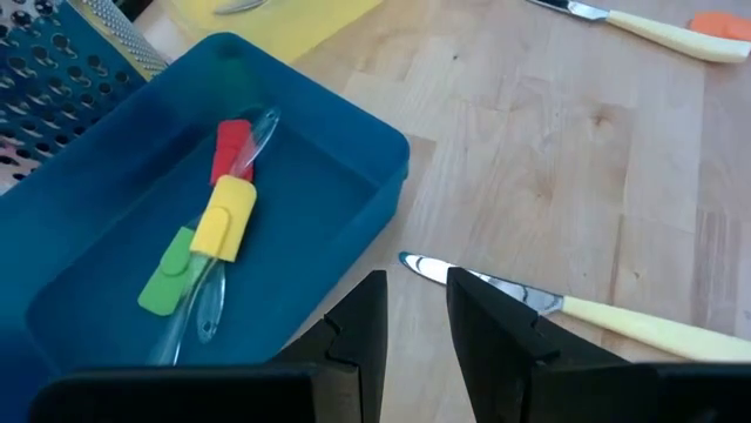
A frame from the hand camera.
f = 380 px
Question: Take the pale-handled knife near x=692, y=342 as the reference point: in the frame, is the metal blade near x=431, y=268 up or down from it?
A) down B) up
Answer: B

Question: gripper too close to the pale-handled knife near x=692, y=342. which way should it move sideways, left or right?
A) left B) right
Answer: A

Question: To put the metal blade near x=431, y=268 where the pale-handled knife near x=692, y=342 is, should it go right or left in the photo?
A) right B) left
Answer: A

